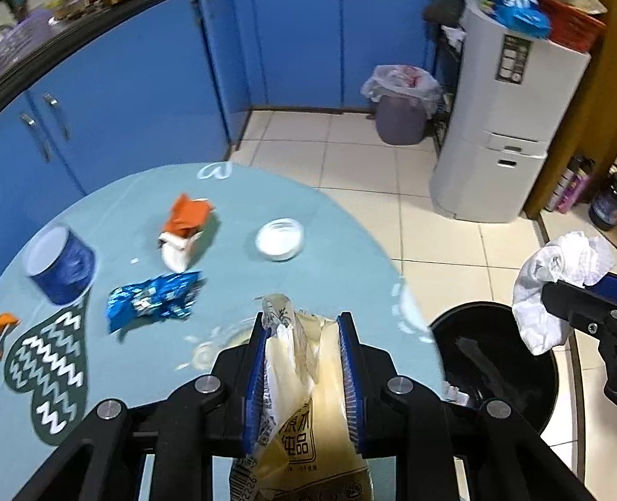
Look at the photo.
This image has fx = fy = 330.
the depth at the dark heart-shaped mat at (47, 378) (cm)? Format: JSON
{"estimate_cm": 22.1}
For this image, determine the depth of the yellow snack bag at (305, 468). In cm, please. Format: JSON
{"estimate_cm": 7.6}
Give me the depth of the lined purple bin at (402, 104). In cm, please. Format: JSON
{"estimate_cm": 117.0}
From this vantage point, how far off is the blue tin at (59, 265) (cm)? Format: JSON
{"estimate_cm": 24.6}
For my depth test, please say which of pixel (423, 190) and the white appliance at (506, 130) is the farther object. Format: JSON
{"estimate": "pixel (423, 190)"}
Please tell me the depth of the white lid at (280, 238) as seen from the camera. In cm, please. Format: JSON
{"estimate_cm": 28.9}
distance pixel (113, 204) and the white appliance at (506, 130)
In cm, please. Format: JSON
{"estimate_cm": 95.5}
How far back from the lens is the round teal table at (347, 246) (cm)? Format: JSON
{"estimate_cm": 29.2}
